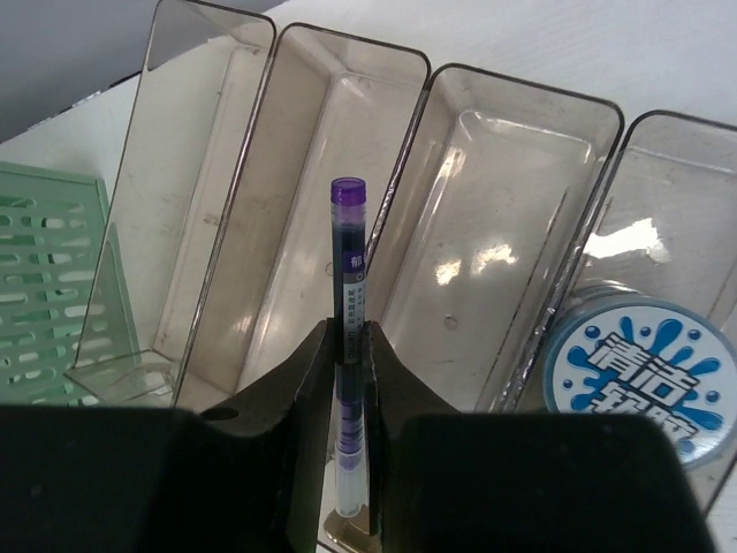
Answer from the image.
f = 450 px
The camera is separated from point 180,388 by 9.7 inches.
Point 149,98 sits 9.8 inches from the camera.
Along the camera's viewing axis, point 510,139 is 9.2 inches out.
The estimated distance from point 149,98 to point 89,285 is 5.6 inches.
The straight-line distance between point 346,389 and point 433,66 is 7.5 inches.
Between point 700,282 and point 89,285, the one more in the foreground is point 700,282.
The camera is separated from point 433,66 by 9.7 inches.
